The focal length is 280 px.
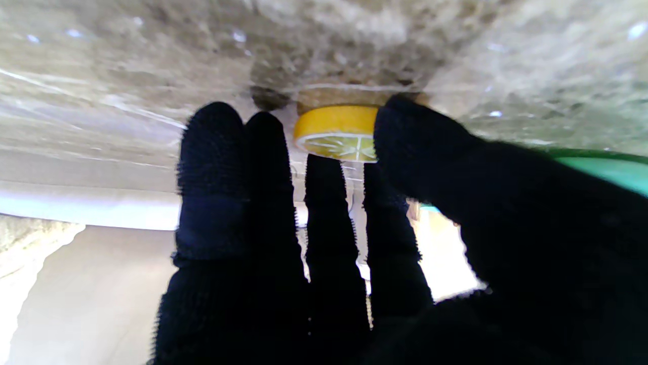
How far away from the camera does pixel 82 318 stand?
12.85 inches

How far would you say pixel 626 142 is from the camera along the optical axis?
3.59 inches

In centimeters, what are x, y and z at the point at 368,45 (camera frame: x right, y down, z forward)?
(0.9, -2.8, 5.8)

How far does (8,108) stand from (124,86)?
0.342ft

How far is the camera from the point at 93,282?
345 mm

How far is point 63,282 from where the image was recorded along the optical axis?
0.341 m

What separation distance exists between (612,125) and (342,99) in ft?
0.263

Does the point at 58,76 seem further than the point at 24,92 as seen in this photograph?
No

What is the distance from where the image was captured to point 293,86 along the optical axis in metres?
0.080

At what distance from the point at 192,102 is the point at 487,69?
93mm

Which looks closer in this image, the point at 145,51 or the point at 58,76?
the point at 145,51

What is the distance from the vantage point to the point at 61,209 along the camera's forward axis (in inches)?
14.14

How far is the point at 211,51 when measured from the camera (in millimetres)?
66

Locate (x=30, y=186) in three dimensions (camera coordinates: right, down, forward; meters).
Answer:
(-0.383, 0.010, 0.352)

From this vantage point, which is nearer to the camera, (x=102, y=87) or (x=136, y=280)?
(x=102, y=87)

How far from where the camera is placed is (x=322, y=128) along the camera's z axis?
0.098 meters

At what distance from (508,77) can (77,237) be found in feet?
1.609

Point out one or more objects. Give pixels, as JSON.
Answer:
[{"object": "yellow lemon-slice disc", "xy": [336, 132]}]
